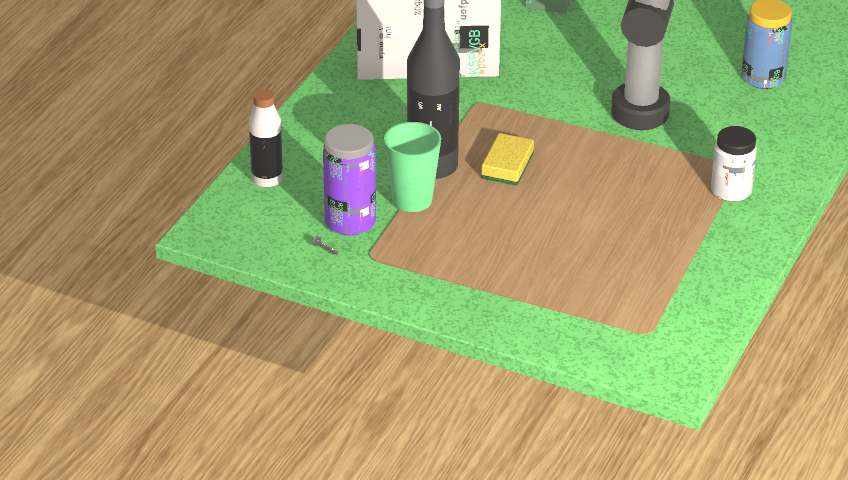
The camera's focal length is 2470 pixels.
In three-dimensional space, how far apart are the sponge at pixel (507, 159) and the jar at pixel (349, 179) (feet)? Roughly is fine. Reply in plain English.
Somewhere around 1ft.
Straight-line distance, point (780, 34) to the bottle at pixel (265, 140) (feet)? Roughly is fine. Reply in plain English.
About 3ft, straight-line.
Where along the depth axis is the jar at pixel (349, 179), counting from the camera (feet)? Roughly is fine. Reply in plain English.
Depth: 11ft.
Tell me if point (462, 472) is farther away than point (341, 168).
yes
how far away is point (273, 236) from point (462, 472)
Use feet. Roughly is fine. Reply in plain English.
Estimated: 3ft.
